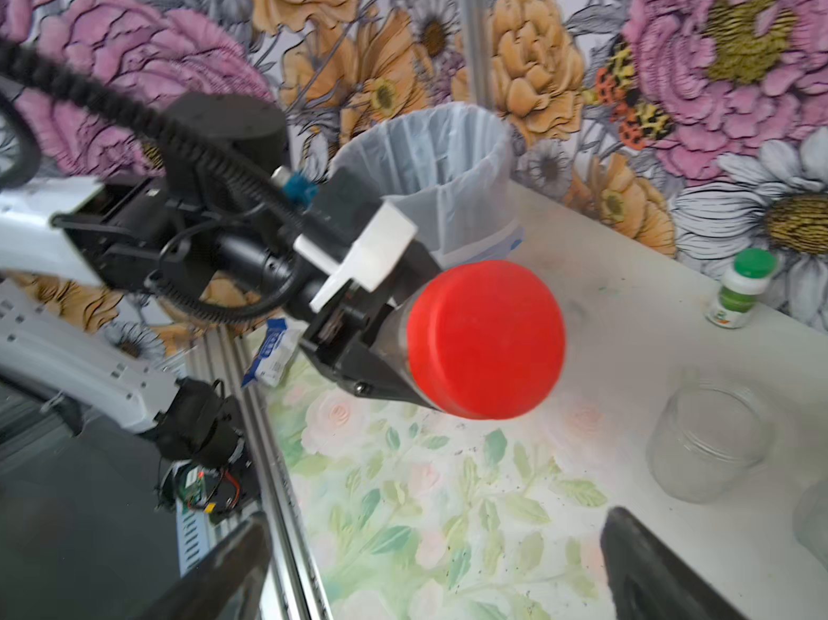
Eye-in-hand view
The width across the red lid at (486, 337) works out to 7 cm.
